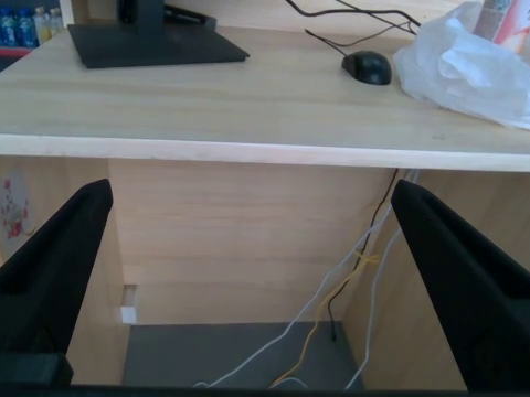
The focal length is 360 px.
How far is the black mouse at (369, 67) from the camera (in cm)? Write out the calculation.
Real size ≈ 6.4 cm
Endpoints: (342, 67), (390, 67)
Size in pixels = 390 - 342 = 48 px
Distance = focal length * real size / size in pixels = 360 * 6.4 / 48 = 48.0 cm
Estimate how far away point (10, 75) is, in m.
0.412
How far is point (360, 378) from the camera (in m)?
1.140
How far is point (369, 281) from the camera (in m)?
1.084
